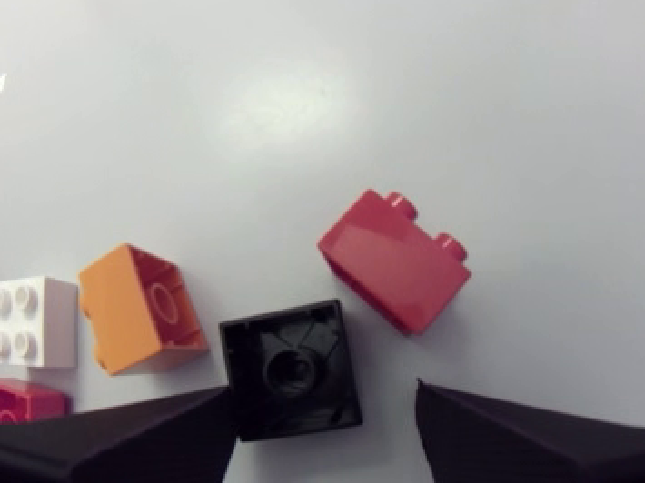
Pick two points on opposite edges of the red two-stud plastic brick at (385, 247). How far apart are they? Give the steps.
Actual span ≈ 3.1 cm
Endpoints: (345, 212), (447, 303)
Span in the image = sqrt((447 - 345)^2 + (303 - 212)^2) = 137 px
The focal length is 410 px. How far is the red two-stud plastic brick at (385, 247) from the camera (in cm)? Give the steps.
Distance from the camera = focal length * actual span / span in the image = 410 * 3.1 / 137 = 9.3 cm
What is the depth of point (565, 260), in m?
0.117
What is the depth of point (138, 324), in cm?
9.7
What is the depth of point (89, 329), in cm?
13.3
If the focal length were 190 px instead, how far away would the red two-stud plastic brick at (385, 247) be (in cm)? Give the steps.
Distance from the camera = focal length * actual span / span in the image = 190 * 3.1 / 137 = 4.3 cm
